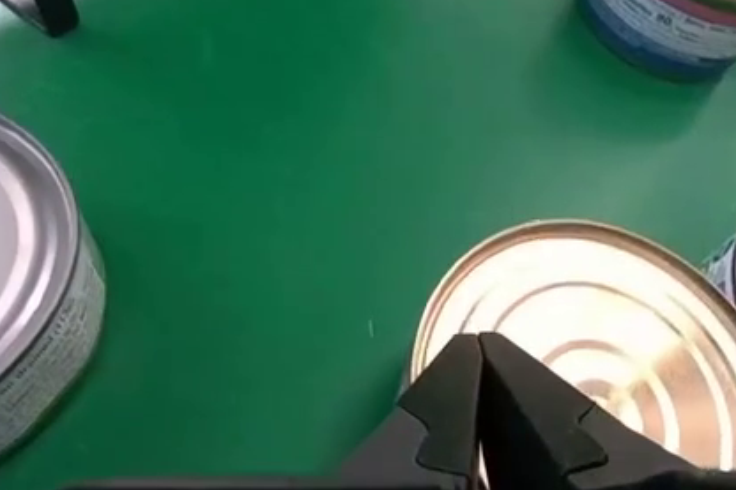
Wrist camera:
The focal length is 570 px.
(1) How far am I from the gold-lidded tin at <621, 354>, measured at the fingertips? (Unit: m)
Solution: 0.042
